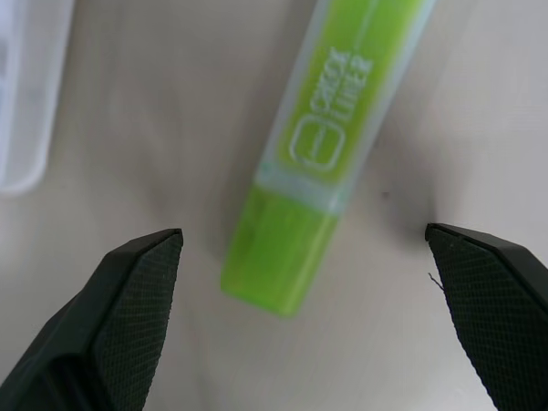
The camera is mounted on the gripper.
1. Compute the depth of point (316, 243) in camera coordinates. Answer in inches. Number only.
3.8
2. Compute the depth of point (313, 126) in camera coordinates. Answer in inches. Number only.
3.4
3. Compute the depth of point (49, 72) in camera coordinates. Answer in inches. Number only.
4.1
